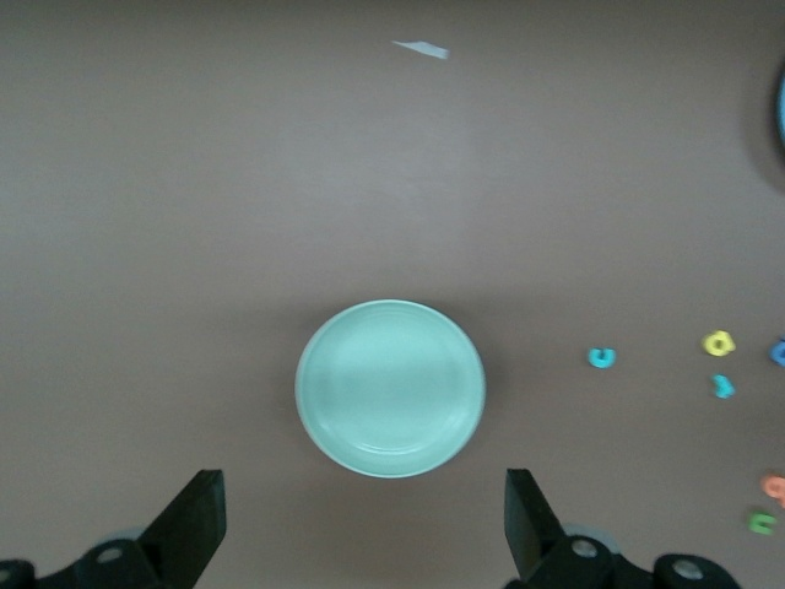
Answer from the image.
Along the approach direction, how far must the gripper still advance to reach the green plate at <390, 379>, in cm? Roughly 35.3 centimeters.
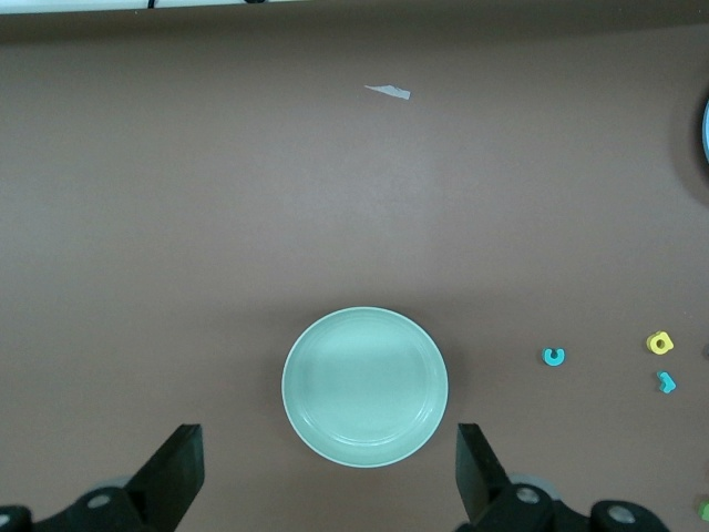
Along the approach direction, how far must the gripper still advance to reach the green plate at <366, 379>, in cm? Roughly 35.6 centimeters.
